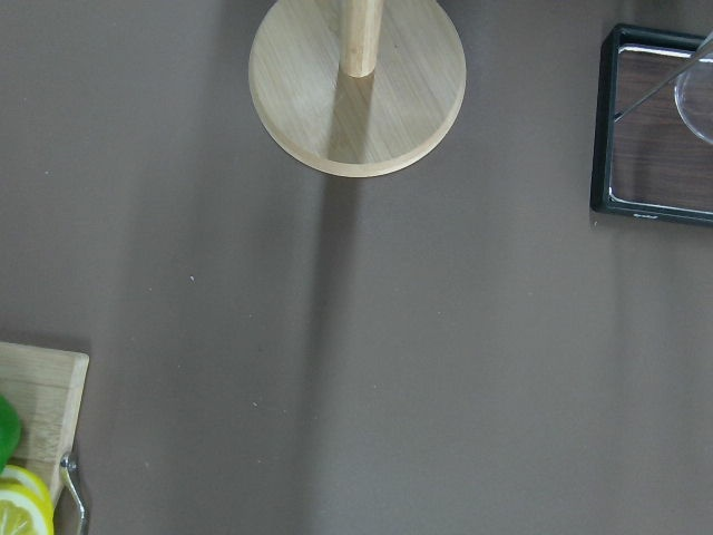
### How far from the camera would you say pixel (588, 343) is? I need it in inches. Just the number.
13.6

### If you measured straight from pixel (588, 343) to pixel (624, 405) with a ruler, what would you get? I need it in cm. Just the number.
4.5

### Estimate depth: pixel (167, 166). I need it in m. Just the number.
0.354

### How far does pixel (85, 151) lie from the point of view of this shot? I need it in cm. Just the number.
35.3

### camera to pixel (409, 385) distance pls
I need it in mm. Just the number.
337

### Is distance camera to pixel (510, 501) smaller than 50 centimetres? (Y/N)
Y

